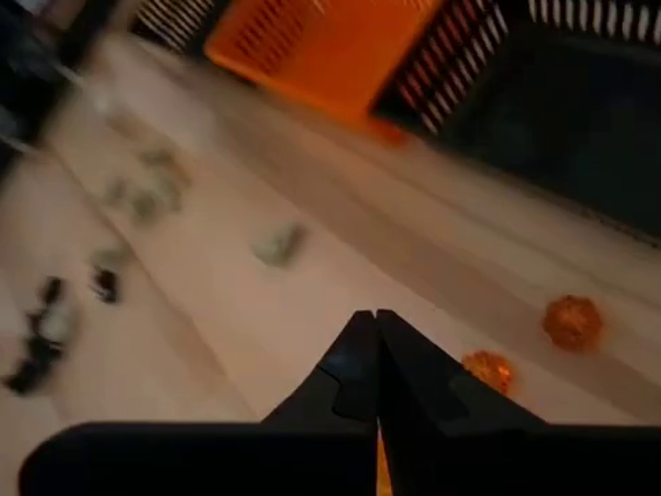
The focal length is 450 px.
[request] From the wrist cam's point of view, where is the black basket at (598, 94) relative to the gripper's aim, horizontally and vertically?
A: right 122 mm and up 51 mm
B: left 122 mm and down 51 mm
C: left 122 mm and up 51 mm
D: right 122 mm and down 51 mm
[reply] A
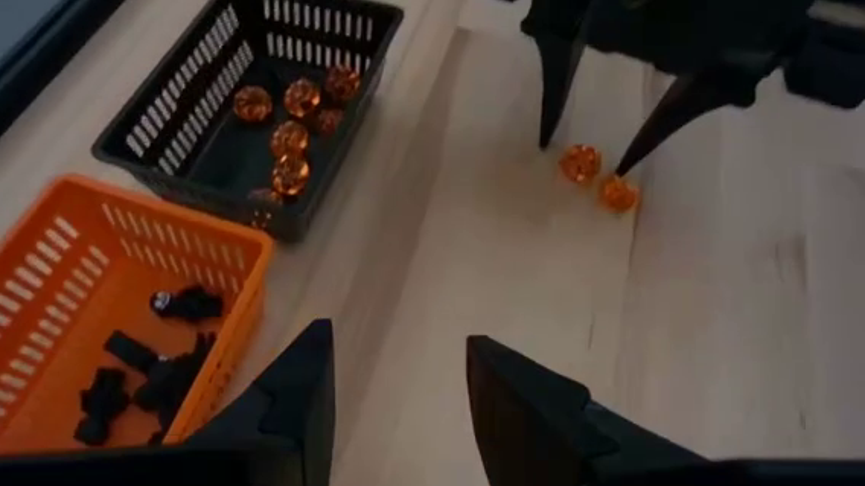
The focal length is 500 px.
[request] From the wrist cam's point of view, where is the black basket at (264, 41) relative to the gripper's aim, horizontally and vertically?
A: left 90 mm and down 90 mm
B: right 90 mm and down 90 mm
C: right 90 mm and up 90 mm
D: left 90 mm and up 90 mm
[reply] D
